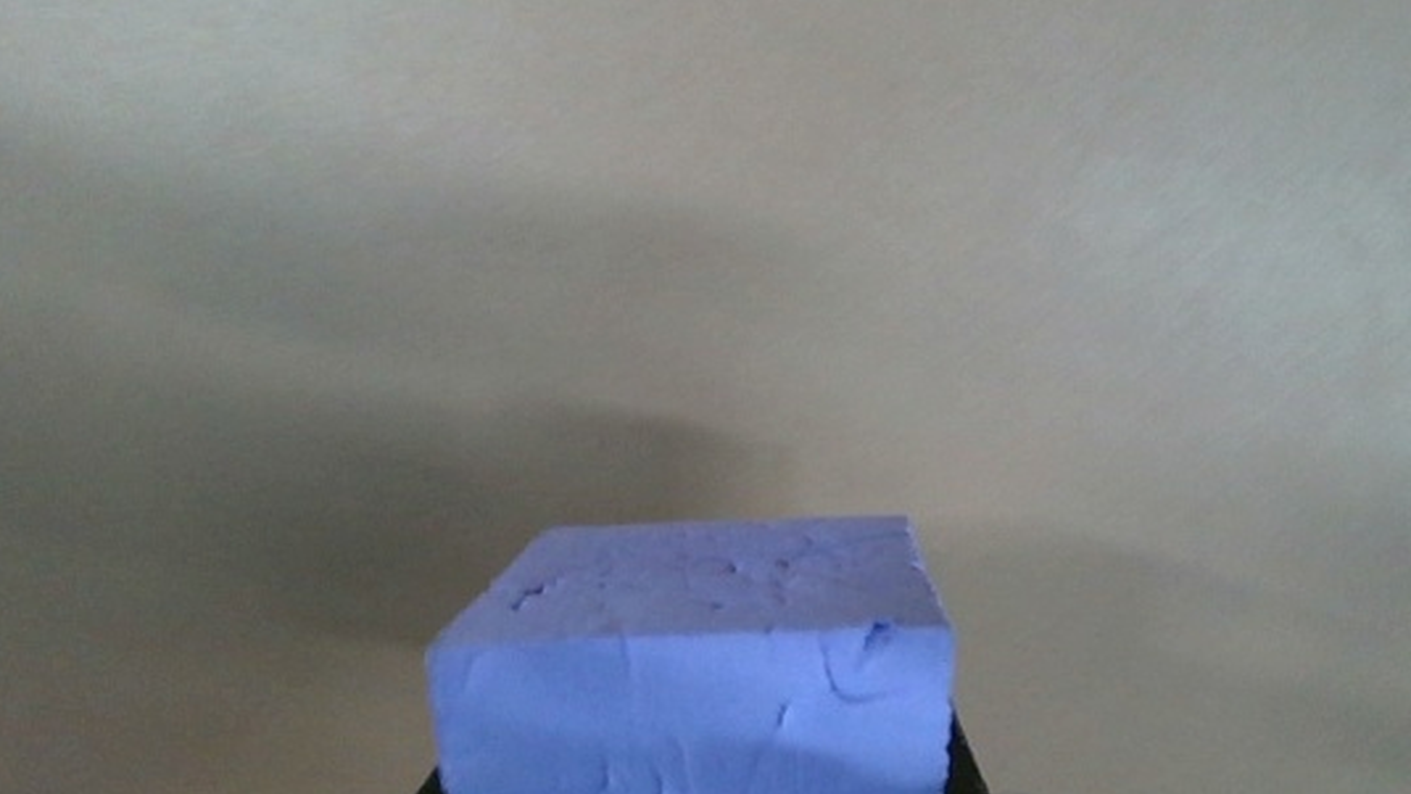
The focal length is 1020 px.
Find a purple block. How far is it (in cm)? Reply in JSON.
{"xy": [692, 713], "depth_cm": 11.5}
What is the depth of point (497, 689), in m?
0.12
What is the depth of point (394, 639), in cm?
26.1
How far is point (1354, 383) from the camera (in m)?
0.24
